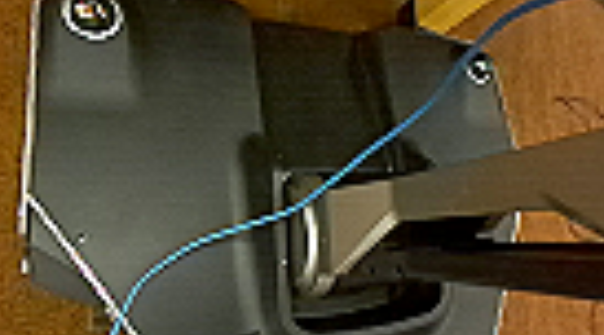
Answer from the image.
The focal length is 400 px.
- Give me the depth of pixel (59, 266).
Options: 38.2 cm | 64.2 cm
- 38.2 cm
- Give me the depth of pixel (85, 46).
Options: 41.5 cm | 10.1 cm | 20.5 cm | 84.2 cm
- 41.5 cm
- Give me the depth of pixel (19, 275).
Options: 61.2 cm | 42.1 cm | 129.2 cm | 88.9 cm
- 61.2 cm
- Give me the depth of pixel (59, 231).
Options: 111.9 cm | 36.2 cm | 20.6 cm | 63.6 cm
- 36.2 cm
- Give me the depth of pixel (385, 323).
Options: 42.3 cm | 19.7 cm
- 42.3 cm
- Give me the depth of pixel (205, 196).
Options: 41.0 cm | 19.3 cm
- 41.0 cm
